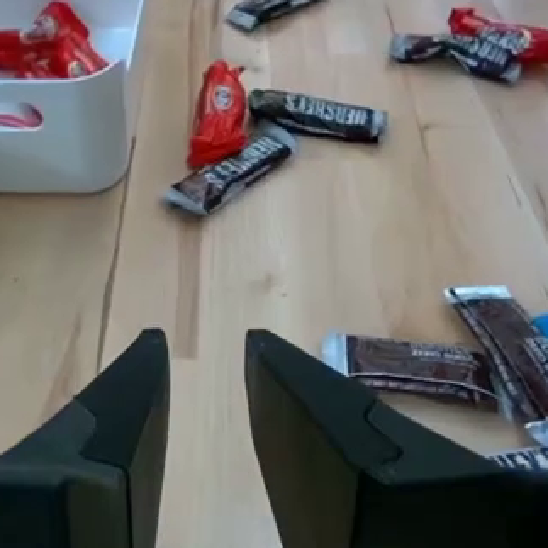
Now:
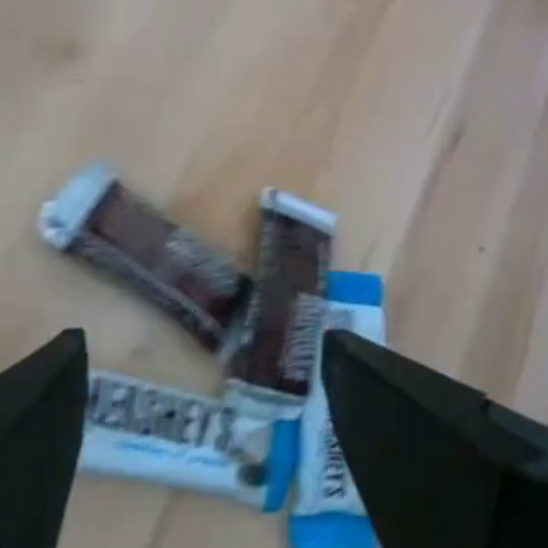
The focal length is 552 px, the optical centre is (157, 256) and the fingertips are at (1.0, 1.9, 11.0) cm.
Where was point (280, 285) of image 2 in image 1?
[507, 342]
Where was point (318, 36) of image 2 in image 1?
[401, 195]
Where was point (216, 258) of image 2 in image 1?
[448, 348]
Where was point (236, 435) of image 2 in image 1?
out of view
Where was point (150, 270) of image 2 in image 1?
[415, 374]
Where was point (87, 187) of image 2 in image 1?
[336, 347]
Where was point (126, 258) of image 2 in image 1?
[394, 374]
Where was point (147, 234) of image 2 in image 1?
[394, 354]
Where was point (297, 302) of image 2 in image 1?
[529, 345]
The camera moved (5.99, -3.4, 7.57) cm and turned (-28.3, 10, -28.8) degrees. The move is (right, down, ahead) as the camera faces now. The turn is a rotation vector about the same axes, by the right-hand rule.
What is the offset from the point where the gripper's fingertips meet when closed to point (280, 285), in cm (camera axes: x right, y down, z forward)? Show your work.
In image 1: (507, 342)
Lens distortion: small
With the camera's turn undone = (507, 342) rotated by (28.3, -10, 28.8) degrees = (371, 201)
Disparity in x = 371 - 280 = 91 px
Pixels from centre = 371 - 157 = 214 px
Depth = (focal length * move right - pixels from centre * move ahead) / disparity = (552 * 5.99 - 214 * 7.57) / 91 = (3306.48 - 1619.98) / 91 = 1686.5 / 91 = 18.5 cm
Right of the camera = (x - centre x) * depth / focal length = (280 - 157) * 18.5 / 552 = 4.1 cm
Down from the camera = (y - centre y) * depth / focal length = (285 - 256) * 18.5 / 552 = 1.0 cm
From the fingertips = (right, down, depth) - fingertips = (4.1, 1.0, 18.5) - (1.0, 1.9, 11.0) = (3.1, -0.9, 7.5) cm
Between the fingers? no
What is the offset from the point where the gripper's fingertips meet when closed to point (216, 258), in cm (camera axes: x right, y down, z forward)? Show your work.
In image 1: (448, 348)
Lens distortion: small
With the camera's turn undone = (448, 348) rotated by (28.3, -10, 28.8) degrees = (326, 182)
Disparity in x = 326 - 216 = 110 px
Pixels from centre = 326 - 157 = 169 px
Depth = (focal length * move right - pixels from centre * move ahead) / disparity = (552 * 5.99 - 169 * 7.57) / 110 = (3306.48 - 1279.33) / 110 = 2027.15 / 110 = 18.4 cm
Right of the camera = (x - centre x) * depth / focal length = (216 - 157) * 18.4 / 552 = 2.0 cm
Down from the camera = (y - centre y) * depth / focal length = (258 - 256) * 18.4 / 552 = 0.1 cm
From the fingertips = (right, down, depth) - fingertips = (2.0, 0.1, 18.4) - (1.0, 1.9, 11.0) = (1.0, -1.8, 7.4) cm
Between the fingers? no
